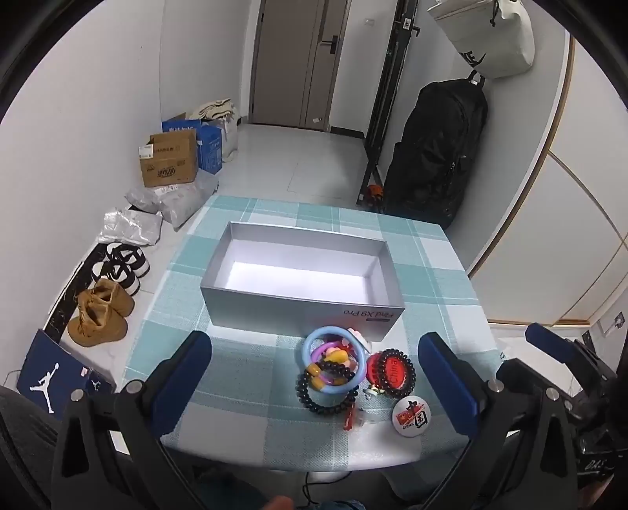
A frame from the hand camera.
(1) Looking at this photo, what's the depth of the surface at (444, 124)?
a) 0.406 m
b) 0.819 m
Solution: a
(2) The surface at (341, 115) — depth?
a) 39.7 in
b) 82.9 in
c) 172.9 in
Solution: b
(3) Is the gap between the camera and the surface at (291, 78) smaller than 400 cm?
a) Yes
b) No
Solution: a
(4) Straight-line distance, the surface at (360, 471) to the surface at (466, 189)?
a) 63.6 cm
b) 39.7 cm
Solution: a
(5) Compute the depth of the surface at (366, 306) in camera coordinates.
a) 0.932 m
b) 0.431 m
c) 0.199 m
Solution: c
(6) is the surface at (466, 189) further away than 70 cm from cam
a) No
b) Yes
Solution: a
